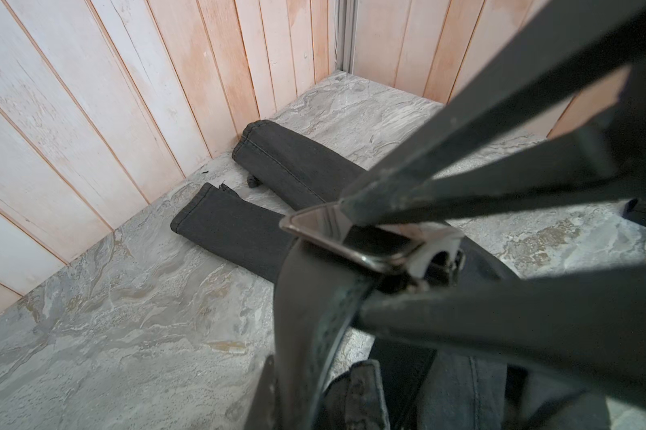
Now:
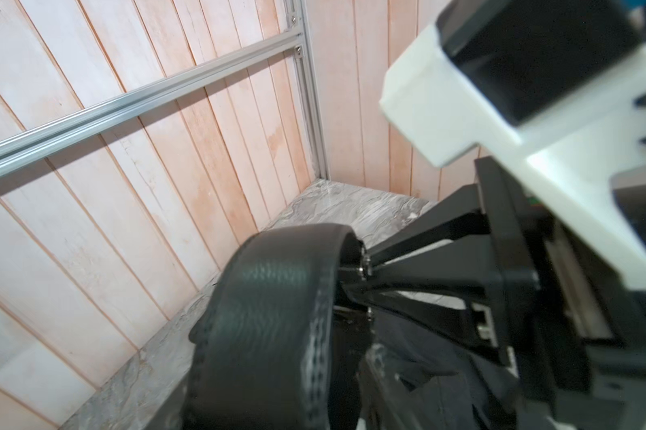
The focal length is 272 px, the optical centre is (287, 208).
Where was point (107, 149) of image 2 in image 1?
out of view
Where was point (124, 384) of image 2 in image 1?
[96, 262]
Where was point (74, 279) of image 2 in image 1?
[20, 129]
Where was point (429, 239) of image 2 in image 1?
moved
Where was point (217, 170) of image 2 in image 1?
[217, 22]
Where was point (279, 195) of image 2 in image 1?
[291, 80]
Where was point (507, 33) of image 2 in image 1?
moved
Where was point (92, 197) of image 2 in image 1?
[32, 10]
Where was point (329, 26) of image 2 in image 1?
out of view
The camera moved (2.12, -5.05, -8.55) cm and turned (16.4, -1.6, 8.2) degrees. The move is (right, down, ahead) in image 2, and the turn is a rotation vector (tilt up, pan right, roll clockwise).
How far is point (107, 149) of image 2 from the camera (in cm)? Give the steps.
Same point in image 1: out of view, so can't triangulate
Depth by eye ≈ 41.5 cm
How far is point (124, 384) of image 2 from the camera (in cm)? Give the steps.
Same point in image 1: (96, 262)
Lens distortion: small, but non-square pixels can throw off triangulation
Depth by eye ≈ 46.1 cm
